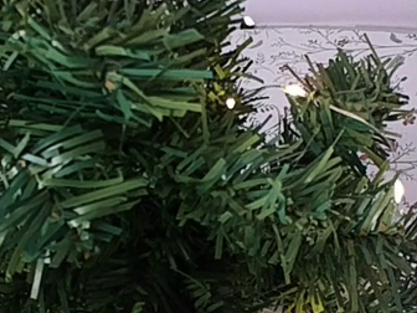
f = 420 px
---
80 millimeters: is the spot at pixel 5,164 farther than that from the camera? yes
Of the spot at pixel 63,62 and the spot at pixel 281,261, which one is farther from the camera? the spot at pixel 281,261
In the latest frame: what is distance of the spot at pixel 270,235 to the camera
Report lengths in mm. 114 millimeters
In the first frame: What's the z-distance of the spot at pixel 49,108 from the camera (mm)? 105 millimeters
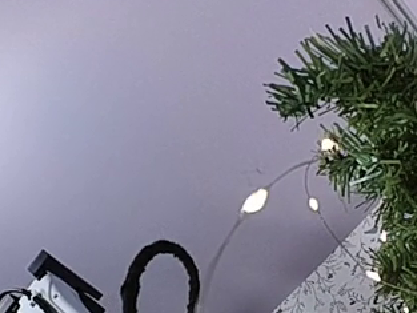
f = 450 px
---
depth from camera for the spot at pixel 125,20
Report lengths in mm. 770 millimeters
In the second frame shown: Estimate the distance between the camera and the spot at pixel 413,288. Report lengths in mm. 195 millimeters
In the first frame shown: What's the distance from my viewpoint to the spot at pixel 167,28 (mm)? 88 millimeters
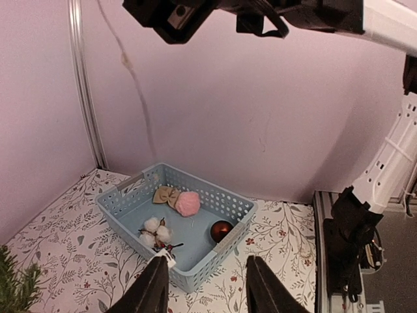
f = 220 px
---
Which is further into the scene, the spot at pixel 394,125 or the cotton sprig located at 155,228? the cotton sprig located at 155,228
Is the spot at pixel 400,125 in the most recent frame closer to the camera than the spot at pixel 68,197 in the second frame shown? yes
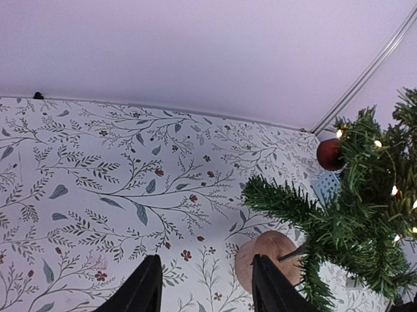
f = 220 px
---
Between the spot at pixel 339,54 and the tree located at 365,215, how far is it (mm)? 643 millimeters
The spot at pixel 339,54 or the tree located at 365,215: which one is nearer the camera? the tree located at 365,215
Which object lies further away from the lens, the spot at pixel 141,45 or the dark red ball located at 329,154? the spot at pixel 141,45
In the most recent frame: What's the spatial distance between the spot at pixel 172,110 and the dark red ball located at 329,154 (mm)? 361 millimeters
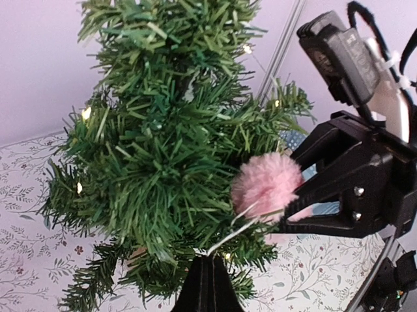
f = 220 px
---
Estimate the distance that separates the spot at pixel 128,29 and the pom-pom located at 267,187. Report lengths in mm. 110 millimeters
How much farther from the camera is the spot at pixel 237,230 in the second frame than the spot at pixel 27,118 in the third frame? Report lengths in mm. 397 millimeters
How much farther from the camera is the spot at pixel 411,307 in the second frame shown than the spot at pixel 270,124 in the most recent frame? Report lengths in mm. 42 millimeters
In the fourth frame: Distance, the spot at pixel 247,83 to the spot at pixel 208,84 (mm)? 112 millimeters
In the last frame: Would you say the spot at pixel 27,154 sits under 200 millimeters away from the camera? no
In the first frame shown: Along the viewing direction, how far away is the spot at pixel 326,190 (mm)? 104 millimeters
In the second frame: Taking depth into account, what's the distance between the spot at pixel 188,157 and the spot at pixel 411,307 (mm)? 653 millimeters
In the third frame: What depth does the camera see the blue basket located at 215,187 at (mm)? 483 millimeters
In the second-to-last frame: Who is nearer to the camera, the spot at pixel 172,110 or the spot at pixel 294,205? the spot at pixel 294,205
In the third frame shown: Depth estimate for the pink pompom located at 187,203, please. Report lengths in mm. 498 millimeters
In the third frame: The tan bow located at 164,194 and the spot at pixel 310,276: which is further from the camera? the tan bow located at 164,194
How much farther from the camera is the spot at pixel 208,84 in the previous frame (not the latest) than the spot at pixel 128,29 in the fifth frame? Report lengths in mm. 443 millimeters
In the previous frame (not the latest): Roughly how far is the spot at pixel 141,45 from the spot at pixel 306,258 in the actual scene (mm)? 438 millimeters
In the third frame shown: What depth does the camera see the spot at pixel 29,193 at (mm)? 494 millimeters
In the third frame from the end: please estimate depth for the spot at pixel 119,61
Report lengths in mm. 580 millimeters
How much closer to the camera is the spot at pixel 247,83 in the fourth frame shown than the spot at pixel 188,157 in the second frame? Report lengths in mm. 266 millimeters
